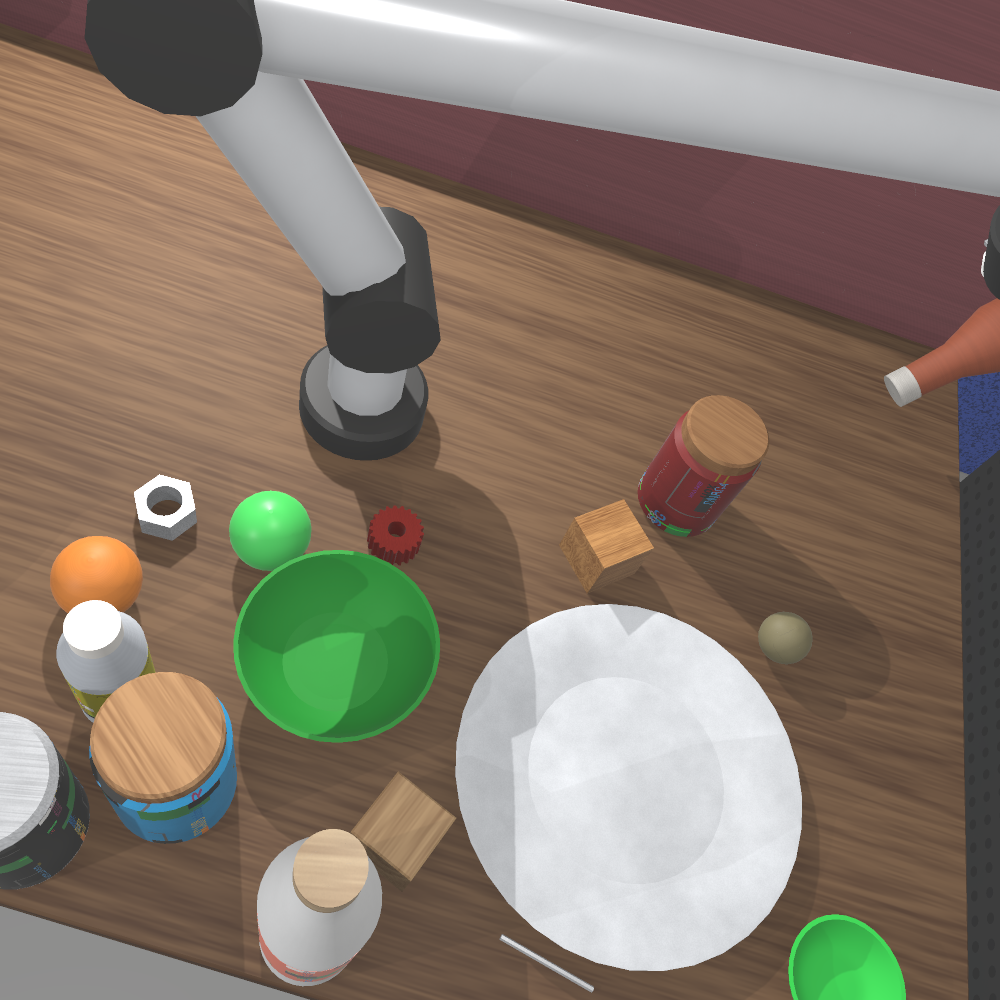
1. Camera distance of the cube seen at [605, 545]? Measure in centimeters.
70.6 cm.
2. Camera-to-point at [619, 612] range? Measure in centimeters.
71.4 cm.
3. Camera distance of the gear seen at [399, 527]? Measure in centimeters.
71.6 cm.
4. camera distance: the point at [822, 264] less than the bottle seen at [317, 907]?
No.
